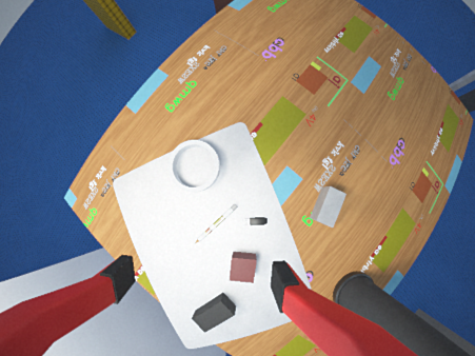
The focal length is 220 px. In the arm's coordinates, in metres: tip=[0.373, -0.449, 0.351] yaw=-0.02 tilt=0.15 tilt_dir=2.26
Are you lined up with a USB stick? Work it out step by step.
USB stick: at (255, 221)
Spot straight below the gripper: (233, 218)
Error right in the image: about 0.040 m
Error up in the image: about -0.004 m
Image right, in the arm's axes = (cos(yaw), sin(yaw)) = (cos(-0.02), sin(-0.02)) = (1.000, -0.020)
Image up, in the arm's axes = (-sin(yaw), cos(yaw)) = (0.020, 1.000)
Move = error right * image right + error up * image up = 0.040 * (1.000, -0.020) + (-0.004) * (0.020, 1.000) = (0.040, -0.005) m
Goal = tip + move = (0.373, -0.449) + (0.040, -0.005) = (0.413, -0.454) m
Distance to move = sqrt(0.040^2 + (-0.005)^2) = 0.040 m
Lined up (within 0.02 m)? 0.040 >= 0.02, so no
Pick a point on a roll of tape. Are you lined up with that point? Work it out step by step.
Roll of tape: at (178, 155)
Spot straight below the gripper: (233, 218)
Error right in the image: about -0.101 m
Error up in the image: about 0.114 m
Image right, in the arm's axes = (cos(yaw), sin(yaw)) = (cos(-0.02), sin(-0.02)) = (1.000, -0.020)
Image up, in the arm's axes = (-sin(yaw), cos(yaw)) = (0.020, 1.000)
Move = error right * image right + error up * image up = -0.101 * (1.000, -0.020) + 0.114 * (0.020, 1.000) = (-0.099, 0.116) m
Goal = tip + move = (0.373, -0.449) + (-0.099, 0.116) = (0.274, -0.333) m
Distance to move = sqrt((-0.099)^2 + 0.116^2) = 0.153 m
Lined up (within 0.02 m)? 0.153 >= 0.02, so no
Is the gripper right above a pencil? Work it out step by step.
Pencil: at (216, 223)
Spot straight below the gripper: (233, 218)
Error right in the image: about -0.029 m
Error up in the image: about -0.009 m
Image right, in the arm's axes = (cos(yaw), sin(yaw)) = (cos(-0.02), sin(-0.02)) = (1.000, -0.020)
Image up, in the arm's axes = (-sin(yaw), cos(yaw)) = (0.020, 1.000)
Move = error right * image right + error up * image up = -0.029 * (1.000, -0.020) + (-0.009) * (0.020, 1.000) = (-0.029, -0.008) m
Goal = tip + move = (0.373, -0.449) + (-0.029, -0.008) = (0.344, -0.457) m
Distance to move = sqrt((-0.029)^2 + (-0.008)^2) = 0.030 m
Lined up (within 0.02 m)? 0.030 >= 0.02, so no
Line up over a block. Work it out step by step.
Block: at (242, 267)
Spot straight below the gripper: (233, 218)
Error right in the image: about 0.020 m
Error up in the image: about -0.077 m
Image right, in the arm's axes = (cos(yaw), sin(yaw)) = (cos(-0.02), sin(-0.02)) = (1.000, -0.020)
Image up, in the arm's axes = (-sin(yaw), cos(yaw)) = (0.020, 1.000)
Move = error right * image right + error up * image up = 0.020 * (1.000, -0.020) + (-0.077) * (0.020, 1.000) = (0.018, -0.077) m
Goal = tip + move = (0.373, -0.449) + (0.018, -0.077) = (0.391, -0.526) m
Distance to move = sqrt(0.018^2 + (-0.077)^2) = 0.079 m
Lined up before moving (within 0.02 m)? 0.079 >= 0.02, so no
